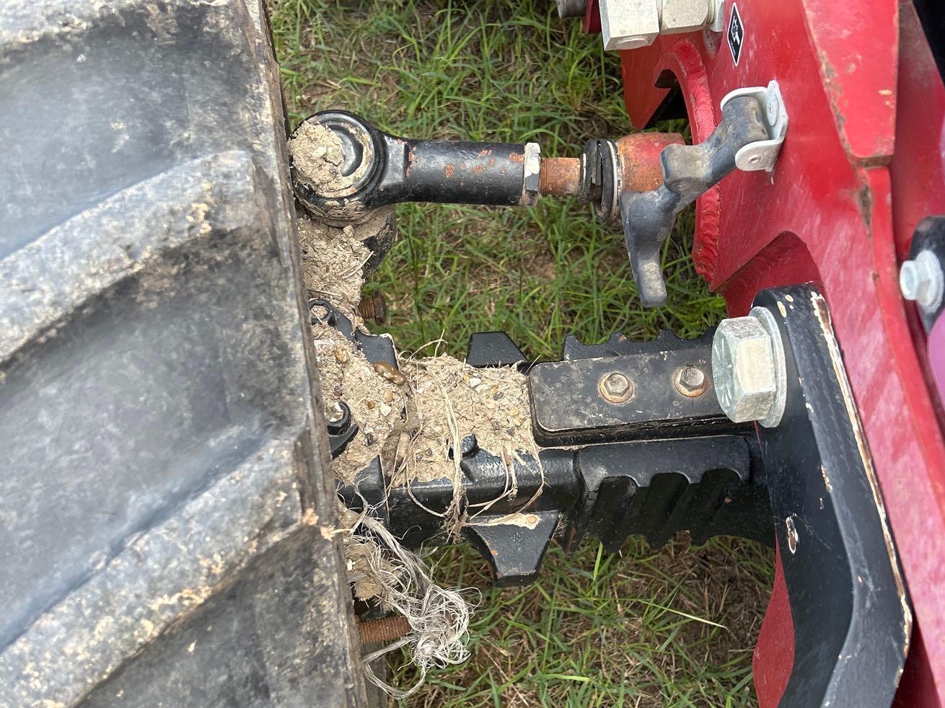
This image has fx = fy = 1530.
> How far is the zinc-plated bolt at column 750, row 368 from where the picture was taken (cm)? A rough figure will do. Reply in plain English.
It's roughly 79 centimetres from the lens.
